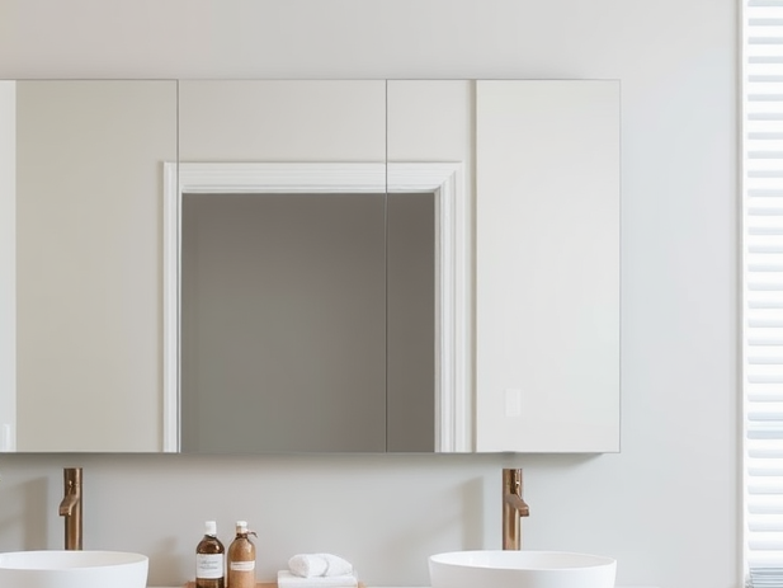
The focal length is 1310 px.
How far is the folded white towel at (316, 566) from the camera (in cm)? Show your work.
Edges: (287, 566), (353, 566)
Actual span ≈ 12.8 cm
Span in the image = 353 − 287 = 66 px
Depth = focal length × actual span / span in the image = 1310 × 12.8 / 66 = 254.1 cm
